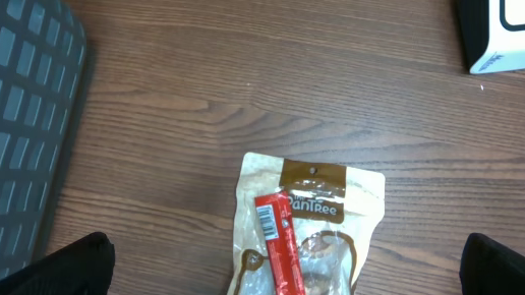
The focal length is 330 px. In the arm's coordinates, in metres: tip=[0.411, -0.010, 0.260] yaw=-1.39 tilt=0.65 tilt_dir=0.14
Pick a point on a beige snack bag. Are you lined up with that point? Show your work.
Beige snack bag: at (337, 193)
Spot straight below the gripper: (272, 216)
Error right in the picture ≈ 0.067 m
Error up in the picture ≈ 0.023 m
Picture right, in the arm's axes = (cos(yaw), sin(yaw)) = (cos(-1.39), sin(-1.39)) = (0.180, -0.984)
Picture up, in the arm's axes = (-sin(yaw), cos(yaw)) = (0.984, 0.180)
Move = error right × picture right + error up × picture up = 0.067 × (0.180, -0.984) + 0.023 × (0.984, 0.180) = (0.035, -0.062) m
Goal = tip + move = (0.411, -0.010) + (0.035, -0.062) = (0.446, -0.072) m
Length of the move = √(0.035² + (-0.062)²) = 0.071 m
Lined up (within 0.02 m)? 0.071 ≥ 0.02, so no
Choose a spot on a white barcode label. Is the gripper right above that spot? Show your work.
White barcode label: at (265, 211)
Spot straight below the gripper: (272, 216)
Error right in the picture ≈ -0.008 m
Error up in the picture ≈ 0.005 m
Picture right, in the arm's axes = (cos(yaw), sin(yaw)) = (cos(-1.39), sin(-1.39)) = (0.180, -0.984)
Picture up, in the arm's axes = (-sin(yaw), cos(yaw)) = (0.984, 0.180)
Move = error right × picture right + error up × picture up = -0.008 × (0.180, -0.984) + 0.005 × (0.984, 0.180) = (0.003, 0.009) m
Goal = tip + move = (0.411, -0.010) + (0.003, 0.009) = (0.414, -0.001) m
Length of the move = √(0.003² + 0.009²) = 0.009 m
Lined up (within 0.02 m)? 0.009 < 0.02, so yes
